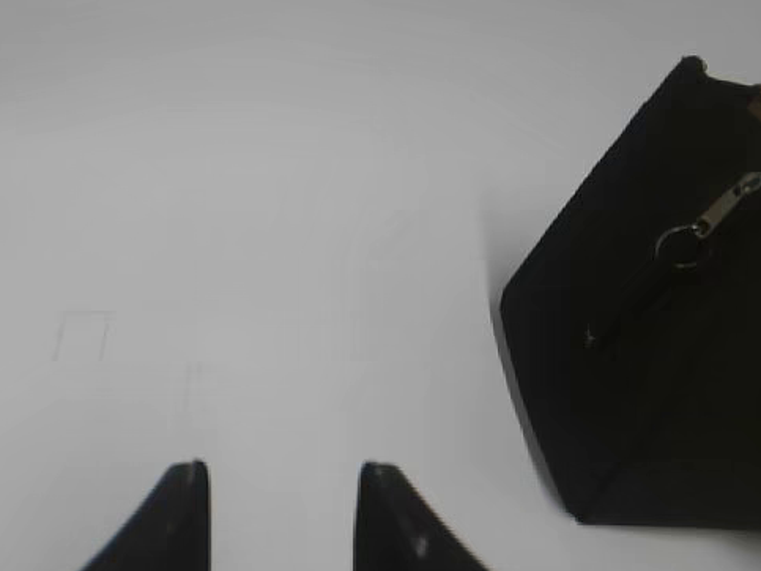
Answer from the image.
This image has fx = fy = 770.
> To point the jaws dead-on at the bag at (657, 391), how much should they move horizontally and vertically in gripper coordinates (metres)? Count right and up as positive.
(0.149, -0.064)
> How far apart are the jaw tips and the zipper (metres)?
0.238
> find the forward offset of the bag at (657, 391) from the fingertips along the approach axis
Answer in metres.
0.177
